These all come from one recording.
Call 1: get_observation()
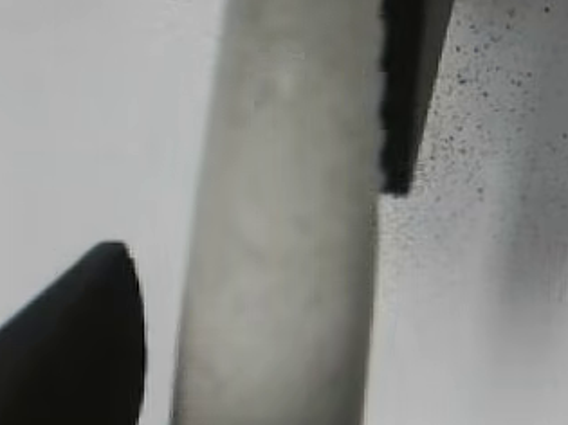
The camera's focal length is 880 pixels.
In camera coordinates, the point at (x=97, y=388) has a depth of 106 mm.
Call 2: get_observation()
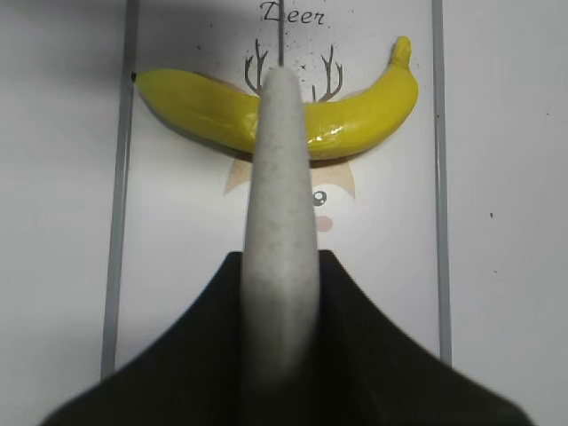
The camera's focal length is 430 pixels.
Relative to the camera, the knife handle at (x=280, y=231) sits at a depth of 93 mm.
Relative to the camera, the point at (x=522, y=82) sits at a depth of 315 mm.
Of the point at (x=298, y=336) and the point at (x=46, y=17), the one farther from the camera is the point at (x=46, y=17).
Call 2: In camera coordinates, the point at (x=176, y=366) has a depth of 69 mm.
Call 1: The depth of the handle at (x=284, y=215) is 73 mm.
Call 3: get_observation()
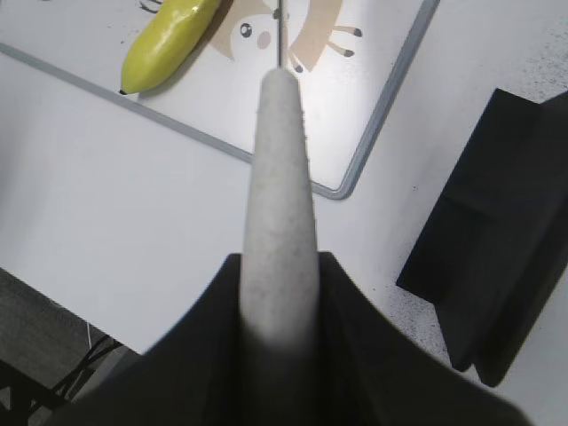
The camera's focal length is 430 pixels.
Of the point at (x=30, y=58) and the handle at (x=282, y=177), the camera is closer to the handle at (x=282, y=177).
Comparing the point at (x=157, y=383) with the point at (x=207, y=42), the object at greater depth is the point at (x=207, y=42).
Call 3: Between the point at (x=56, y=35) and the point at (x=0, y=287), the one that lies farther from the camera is the point at (x=0, y=287).
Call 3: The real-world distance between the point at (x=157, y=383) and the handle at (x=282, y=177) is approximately 57 mm.
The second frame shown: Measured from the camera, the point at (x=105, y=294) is 276 mm away.
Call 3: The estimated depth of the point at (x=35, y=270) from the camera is 413 mm.
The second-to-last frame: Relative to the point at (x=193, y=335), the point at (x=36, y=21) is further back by 212 mm.
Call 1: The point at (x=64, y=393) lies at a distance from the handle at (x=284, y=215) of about 37 mm.
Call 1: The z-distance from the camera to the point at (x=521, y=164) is 218 mm.
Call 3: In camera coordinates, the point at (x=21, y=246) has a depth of 416 mm.
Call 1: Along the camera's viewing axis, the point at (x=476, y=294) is 239 mm out.
